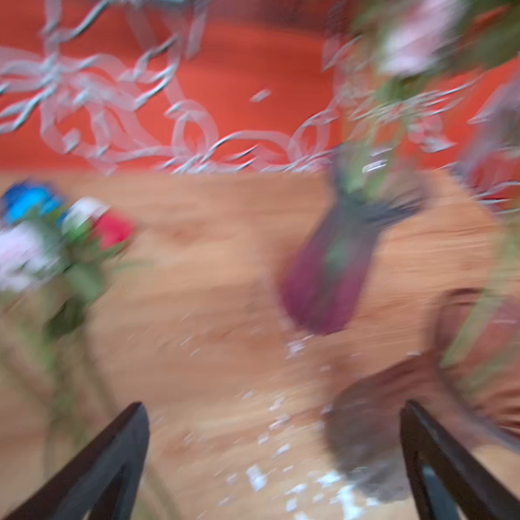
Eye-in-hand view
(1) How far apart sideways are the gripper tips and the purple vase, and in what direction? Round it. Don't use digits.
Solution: Right: six centimetres.
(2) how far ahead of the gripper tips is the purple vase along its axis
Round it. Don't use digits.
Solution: Twenty-three centimetres.
